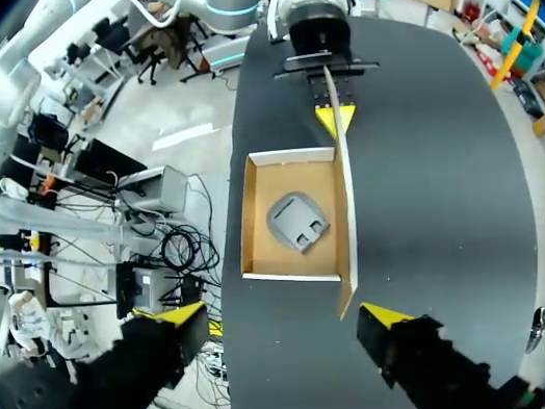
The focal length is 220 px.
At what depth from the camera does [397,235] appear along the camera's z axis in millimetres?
307

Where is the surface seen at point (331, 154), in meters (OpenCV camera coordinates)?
(0.095, -0.082, 0.340)

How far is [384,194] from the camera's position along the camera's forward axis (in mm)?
329

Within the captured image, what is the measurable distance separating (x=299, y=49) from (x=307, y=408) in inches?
21.88

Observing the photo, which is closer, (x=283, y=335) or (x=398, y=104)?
(x=283, y=335)

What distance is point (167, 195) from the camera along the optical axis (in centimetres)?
105.4

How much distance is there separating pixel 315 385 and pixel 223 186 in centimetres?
104.2

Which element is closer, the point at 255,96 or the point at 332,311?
the point at 332,311

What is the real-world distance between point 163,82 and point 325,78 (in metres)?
2.360

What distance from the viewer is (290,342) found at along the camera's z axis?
30.4cm

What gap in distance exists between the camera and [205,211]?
1.151 m

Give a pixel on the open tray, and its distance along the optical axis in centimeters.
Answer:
[245, 216], 34.5 centimeters

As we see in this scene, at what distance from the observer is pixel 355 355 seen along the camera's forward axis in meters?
0.272

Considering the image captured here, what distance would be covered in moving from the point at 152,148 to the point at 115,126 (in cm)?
98.0

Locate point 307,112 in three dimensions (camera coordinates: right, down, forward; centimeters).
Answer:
(6.7, -18.2, 40.2)

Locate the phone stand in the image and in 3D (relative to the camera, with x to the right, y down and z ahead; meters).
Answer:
(299, 223), at (0.040, 0.028, 0.330)

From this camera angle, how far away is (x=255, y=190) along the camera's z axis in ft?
1.247

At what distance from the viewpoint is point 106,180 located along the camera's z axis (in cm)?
113.2

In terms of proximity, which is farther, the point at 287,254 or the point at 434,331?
the point at 287,254
